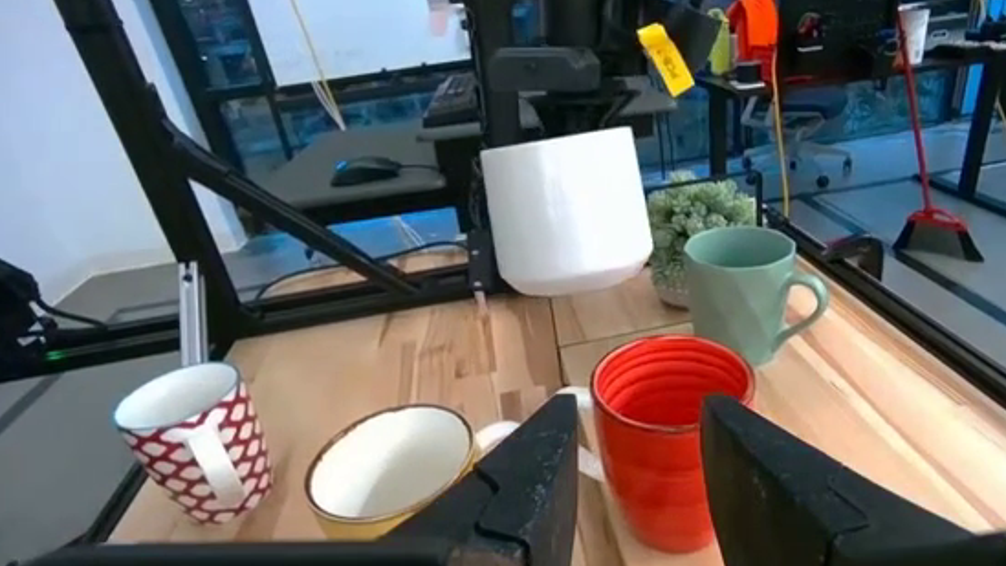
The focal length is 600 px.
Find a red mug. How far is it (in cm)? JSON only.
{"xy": [673, 435], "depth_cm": 28.5}
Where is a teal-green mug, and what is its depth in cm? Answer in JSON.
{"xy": [752, 286], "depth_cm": 44.8}
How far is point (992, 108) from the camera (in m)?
2.949
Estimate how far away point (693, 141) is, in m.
3.495
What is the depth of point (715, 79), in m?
2.521
